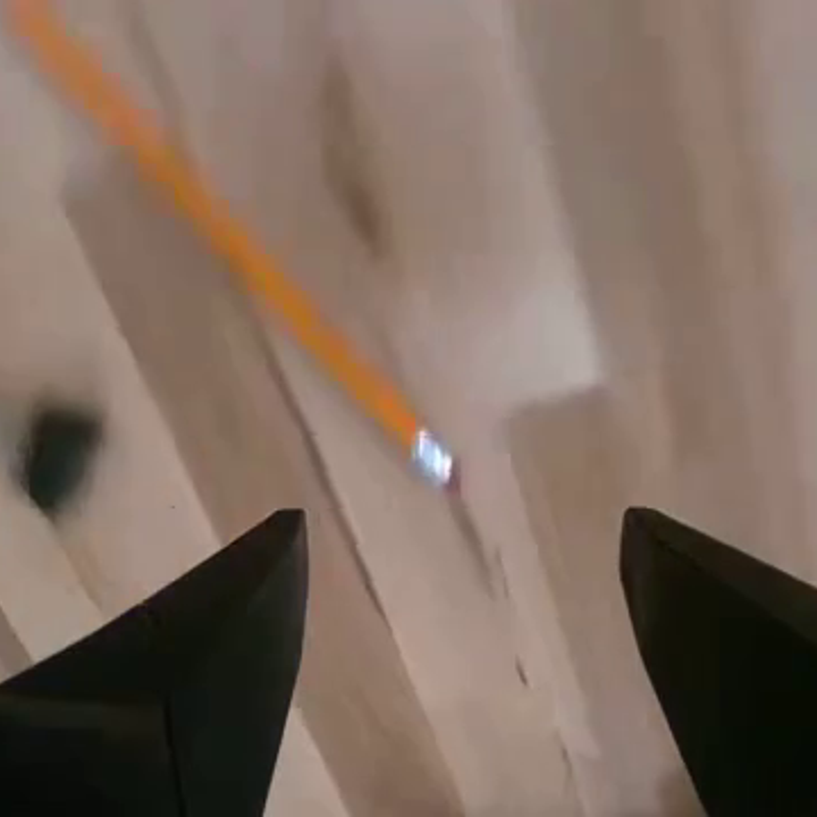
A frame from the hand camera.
**What's the depth of the black clip near (x=57, y=455) in this frame, in m? Tell me briefly.**
It's 0.23 m away.

**does the tool need to go right to center on the black clip near (x=57, y=455)
(Y/N)**
N

